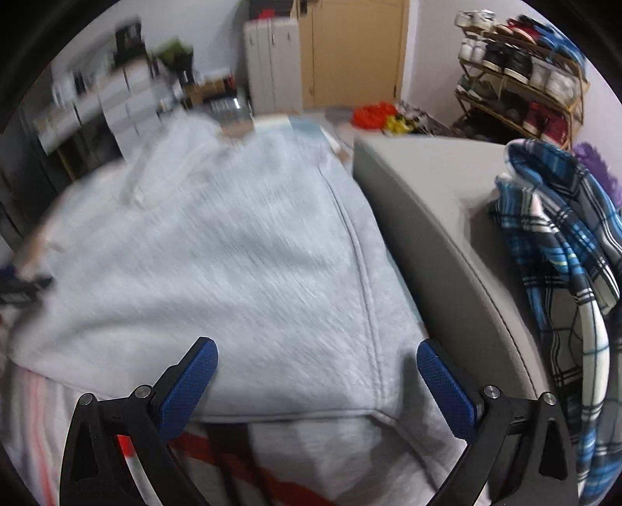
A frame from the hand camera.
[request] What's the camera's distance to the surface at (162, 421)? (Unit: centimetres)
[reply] approximately 5.5 centimetres
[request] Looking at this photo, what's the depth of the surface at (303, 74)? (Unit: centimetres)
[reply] approximately 135.3 centimetres
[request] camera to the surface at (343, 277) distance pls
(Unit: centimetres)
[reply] approximately 16.3 centimetres
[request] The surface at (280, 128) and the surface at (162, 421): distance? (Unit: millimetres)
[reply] approximately 442 millimetres
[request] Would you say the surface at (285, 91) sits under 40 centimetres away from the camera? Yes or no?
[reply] no
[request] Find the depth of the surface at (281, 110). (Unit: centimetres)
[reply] approximately 116.1 centimetres
